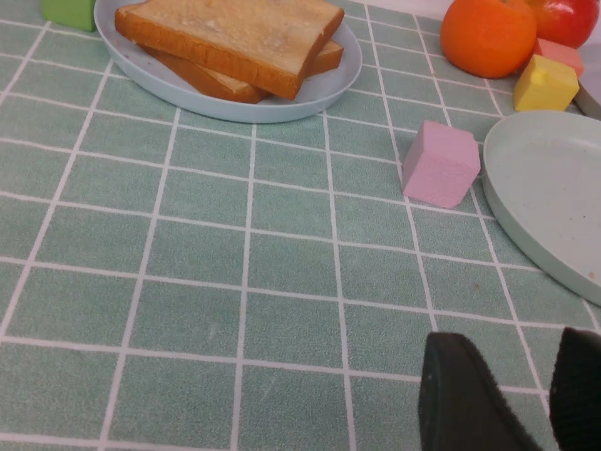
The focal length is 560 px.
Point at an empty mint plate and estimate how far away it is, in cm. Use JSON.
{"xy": [592, 207], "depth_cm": 37.1}
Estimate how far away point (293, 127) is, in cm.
36.5
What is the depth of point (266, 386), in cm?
23.0
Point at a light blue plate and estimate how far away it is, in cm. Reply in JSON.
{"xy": [322, 94], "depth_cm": 38.8}
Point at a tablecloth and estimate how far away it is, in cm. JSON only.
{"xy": [141, 250], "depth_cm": 26.6}
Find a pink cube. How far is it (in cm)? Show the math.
Pixel: (441, 165)
Edges: (430, 203), (453, 127)
Size in the image = √((453 − 430)² + (203 − 127)²) = 79 px
True size ≈ 4.6 cm
Distance from the camera = focal length × true size / size in the image = 560 × 4.6 / 79 = 32.6 cm
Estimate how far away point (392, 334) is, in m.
0.264
